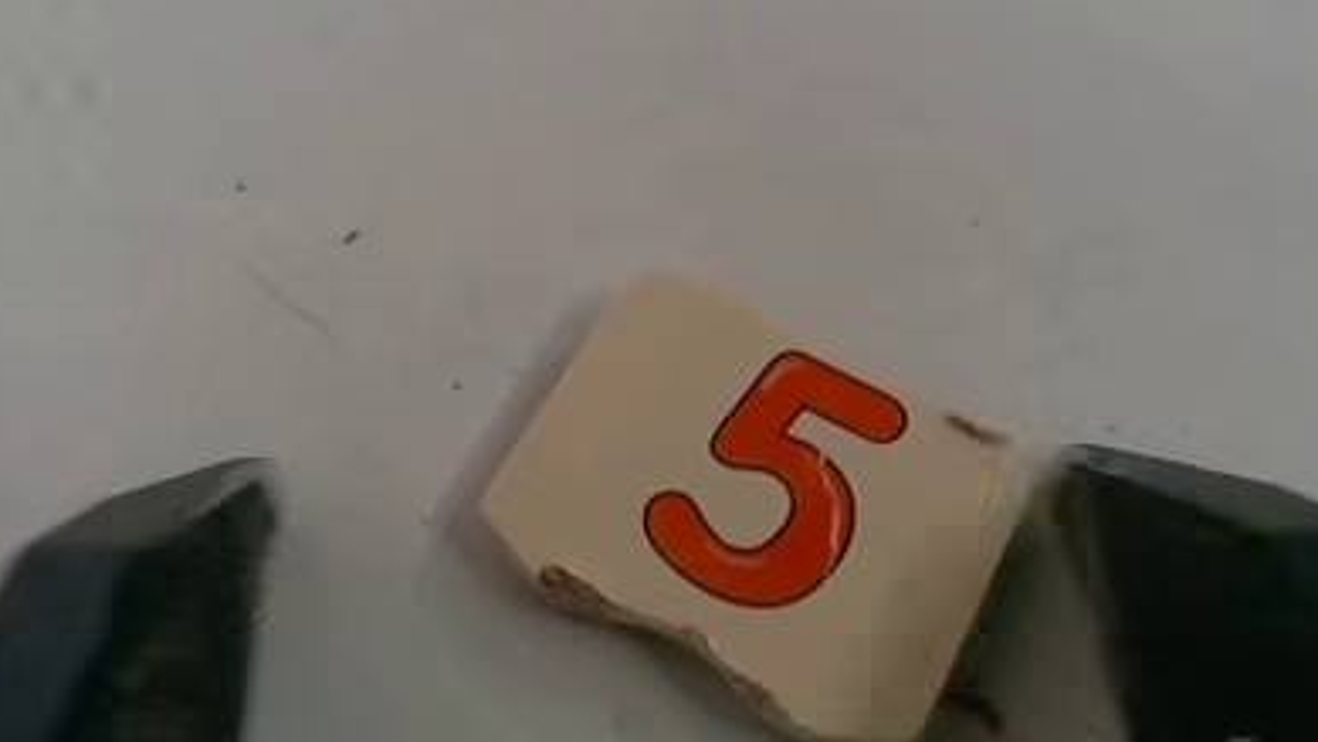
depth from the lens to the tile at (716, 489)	10 cm
